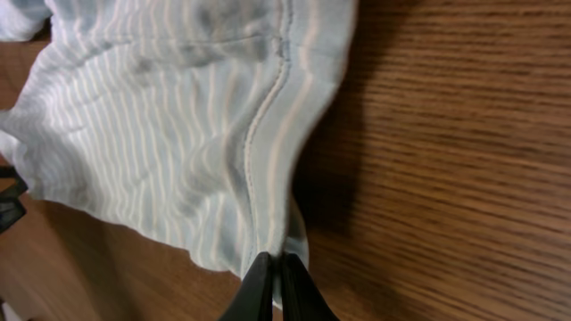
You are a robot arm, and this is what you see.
Question: Depth reading at the surface at (13, 139)?
A) 42.1 centimeters
B) 7.3 centimeters
C) 23.5 centimeters
D) 13.1 centimeters
Answer: C

Question: Say the depth of the surface at (144, 186).
A) 31.9 centimeters
B) 15.9 centimeters
C) 22.5 centimeters
Answer: B

Question: the depth at the surface at (500, 282)?
A) 0.8 centimeters
B) 1.7 centimeters
C) 7.8 centimeters
D) 3.7 centimeters
Answer: C

Question: what is distance of the surface at (232, 201) to the camera
A) 12.3 centimeters
B) 21.5 centimeters
Answer: A

Question: Estimate the camera's range to the surface at (112, 87).
A) 3.9 centimeters
B) 7.6 centimeters
C) 14.8 centimeters
Answer: C

Question: Tell me which of the surface at (335, 285) and the surface at (202, 285) sits nearer to the lens.
A) the surface at (202, 285)
B) the surface at (335, 285)
Answer: B

